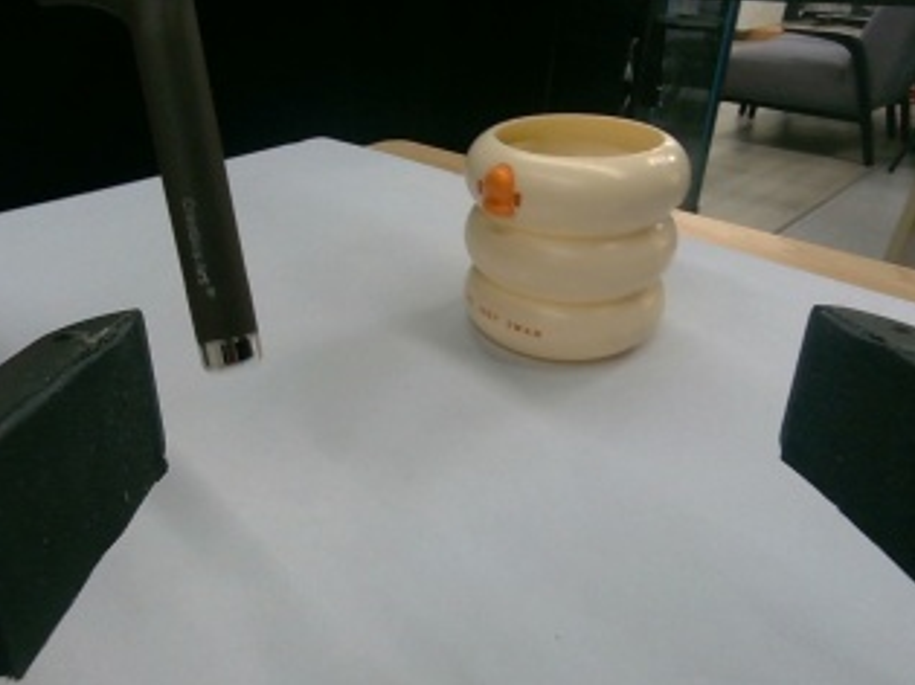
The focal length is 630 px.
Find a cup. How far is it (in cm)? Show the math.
Pixel: (573, 233)
Opposite edges: (465, 233), (674, 242)
Apparent size = √((674 - 465)² + (242 - 233)²) = 209 px
True size ≈ 9.7 cm
Distance from the camera = focal length × true size / apparent size = 630 × 9.7 / 209 = 29.2 cm
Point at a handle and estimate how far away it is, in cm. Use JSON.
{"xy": [193, 184], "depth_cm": 17.7}
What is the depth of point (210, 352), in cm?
18.7
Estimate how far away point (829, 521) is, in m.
0.22
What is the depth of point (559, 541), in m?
0.22
